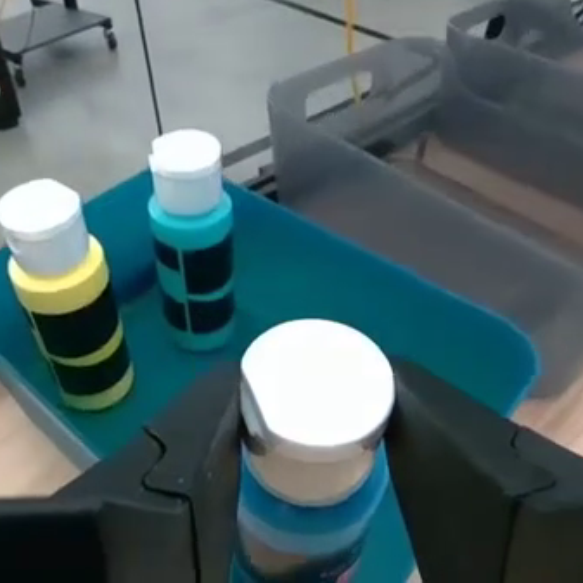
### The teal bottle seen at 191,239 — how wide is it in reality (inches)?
1.2 in

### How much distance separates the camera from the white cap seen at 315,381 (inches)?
3.6 in

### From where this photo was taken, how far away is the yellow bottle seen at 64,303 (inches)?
7.6 in

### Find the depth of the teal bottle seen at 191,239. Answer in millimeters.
216 mm

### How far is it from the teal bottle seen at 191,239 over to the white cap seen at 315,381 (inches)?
5.2 in

